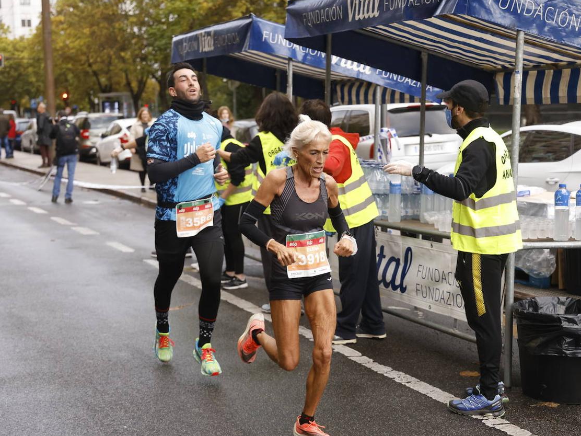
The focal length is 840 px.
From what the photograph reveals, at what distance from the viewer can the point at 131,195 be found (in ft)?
57.3

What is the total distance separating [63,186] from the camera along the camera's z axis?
69.2 ft

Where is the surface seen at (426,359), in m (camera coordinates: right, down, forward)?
(0.96, 1.01, 5.95)

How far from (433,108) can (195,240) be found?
937cm

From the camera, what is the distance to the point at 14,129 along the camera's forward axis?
31818 mm

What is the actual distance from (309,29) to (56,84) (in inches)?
2098

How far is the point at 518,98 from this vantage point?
5290mm

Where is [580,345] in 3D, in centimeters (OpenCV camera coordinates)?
(169, 74, 490)

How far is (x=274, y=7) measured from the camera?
1026 inches

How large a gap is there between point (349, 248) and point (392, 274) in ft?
7.60

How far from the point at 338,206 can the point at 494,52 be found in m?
2.98

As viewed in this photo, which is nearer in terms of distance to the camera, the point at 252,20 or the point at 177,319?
the point at 177,319

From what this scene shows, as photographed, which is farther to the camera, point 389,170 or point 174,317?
point 174,317

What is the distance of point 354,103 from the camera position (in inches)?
434

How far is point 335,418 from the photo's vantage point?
4.78 m

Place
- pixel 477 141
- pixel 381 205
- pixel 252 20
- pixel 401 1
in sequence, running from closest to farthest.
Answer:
1. pixel 477 141
2. pixel 401 1
3. pixel 381 205
4. pixel 252 20

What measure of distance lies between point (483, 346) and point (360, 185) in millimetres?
1704

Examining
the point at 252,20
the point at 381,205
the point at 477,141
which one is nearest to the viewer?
the point at 477,141

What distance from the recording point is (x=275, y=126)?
6531 millimetres

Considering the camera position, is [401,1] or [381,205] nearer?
[401,1]

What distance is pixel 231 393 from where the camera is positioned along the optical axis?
205 inches

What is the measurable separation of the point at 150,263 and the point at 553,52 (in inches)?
212

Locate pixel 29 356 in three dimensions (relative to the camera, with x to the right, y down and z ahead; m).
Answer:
(-1.88, 0.99, 5.99)
